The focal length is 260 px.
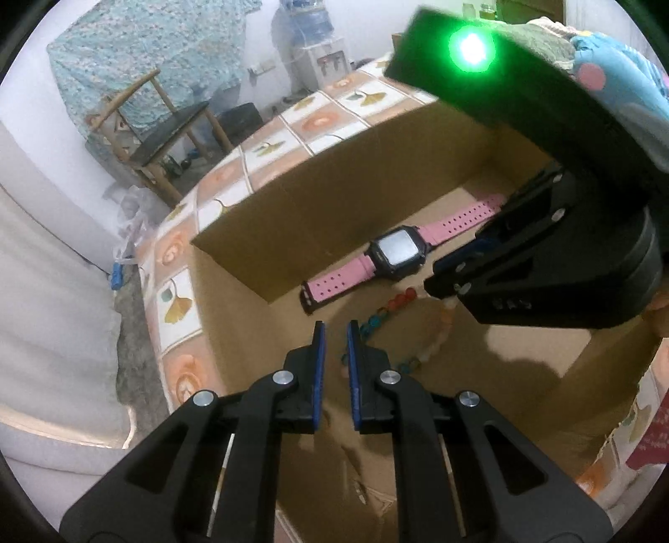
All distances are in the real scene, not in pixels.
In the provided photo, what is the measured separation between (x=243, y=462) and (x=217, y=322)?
0.324ft

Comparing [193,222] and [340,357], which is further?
[193,222]

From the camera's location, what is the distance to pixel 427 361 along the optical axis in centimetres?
18.4

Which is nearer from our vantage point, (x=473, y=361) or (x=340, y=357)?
(x=473, y=361)

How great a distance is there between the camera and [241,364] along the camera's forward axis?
127mm

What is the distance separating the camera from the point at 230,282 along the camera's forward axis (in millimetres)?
177

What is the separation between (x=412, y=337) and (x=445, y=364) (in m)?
0.036

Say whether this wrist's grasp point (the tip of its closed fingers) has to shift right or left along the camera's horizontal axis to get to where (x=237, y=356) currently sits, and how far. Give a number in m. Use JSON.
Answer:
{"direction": "left", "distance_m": 0.055}

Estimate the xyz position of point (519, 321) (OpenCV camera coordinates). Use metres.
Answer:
(0.068, 0.021, 0.077)

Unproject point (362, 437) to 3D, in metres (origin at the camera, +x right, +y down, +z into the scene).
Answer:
(0.019, 0.133, 0.168)

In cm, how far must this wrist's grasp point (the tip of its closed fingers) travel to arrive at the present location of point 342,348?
8.4

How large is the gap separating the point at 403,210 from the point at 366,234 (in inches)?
1.66

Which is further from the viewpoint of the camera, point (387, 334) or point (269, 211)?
point (387, 334)

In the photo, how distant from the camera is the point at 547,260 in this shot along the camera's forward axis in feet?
0.225

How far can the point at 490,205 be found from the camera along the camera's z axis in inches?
8.82

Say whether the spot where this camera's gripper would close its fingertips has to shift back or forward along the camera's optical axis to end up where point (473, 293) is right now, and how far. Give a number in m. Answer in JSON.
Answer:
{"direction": "back", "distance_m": 0.029}

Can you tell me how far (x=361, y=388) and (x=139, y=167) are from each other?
1.155 meters

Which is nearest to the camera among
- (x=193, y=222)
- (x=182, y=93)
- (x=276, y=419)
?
(x=276, y=419)

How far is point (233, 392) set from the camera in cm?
10.9

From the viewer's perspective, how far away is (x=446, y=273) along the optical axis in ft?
0.507

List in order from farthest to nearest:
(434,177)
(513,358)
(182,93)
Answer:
(182,93) → (434,177) → (513,358)

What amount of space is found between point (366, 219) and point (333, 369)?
130 mm

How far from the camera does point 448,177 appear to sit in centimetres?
22.6

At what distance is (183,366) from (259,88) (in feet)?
5.508

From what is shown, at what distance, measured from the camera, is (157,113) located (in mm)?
1051

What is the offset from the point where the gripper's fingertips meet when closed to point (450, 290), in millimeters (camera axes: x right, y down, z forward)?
(75, -19, 27)

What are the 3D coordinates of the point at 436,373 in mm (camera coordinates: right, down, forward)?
(77, 83, 178)
